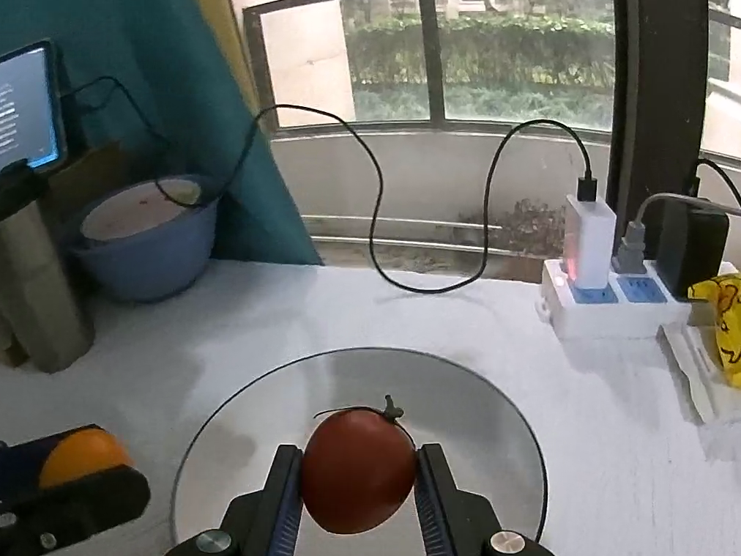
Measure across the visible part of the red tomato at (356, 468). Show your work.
True span ≈ 3.2 cm
Edges: (340, 409), (374, 528)
Span in pixels = √((374 − 340)² + (528 − 409)²) = 124 px
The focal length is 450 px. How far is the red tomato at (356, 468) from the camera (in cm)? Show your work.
Distance from the camera = focal length × true span ÷ span in pixels = 450 × 3.2 ÷ 124 = 11.6 cm
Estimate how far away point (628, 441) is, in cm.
21.8
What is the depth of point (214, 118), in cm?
32.0
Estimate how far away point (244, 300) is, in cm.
38.0
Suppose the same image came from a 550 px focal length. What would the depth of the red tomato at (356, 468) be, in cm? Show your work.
Distance from the camera = focal length × true span ÷ span in pixels = 550 × 3.2 ÷ 124 = 14.2 cm
